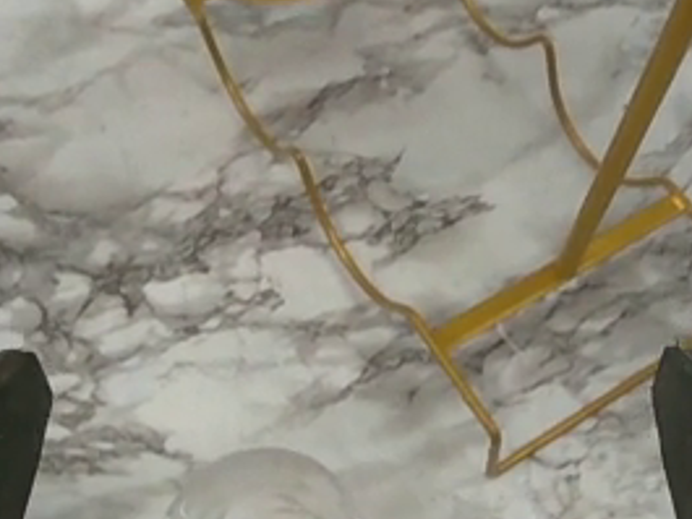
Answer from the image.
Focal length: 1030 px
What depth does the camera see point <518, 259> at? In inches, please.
20.8 inches
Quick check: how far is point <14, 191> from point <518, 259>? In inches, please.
10.4 inches
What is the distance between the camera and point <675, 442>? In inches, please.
5.4 inches
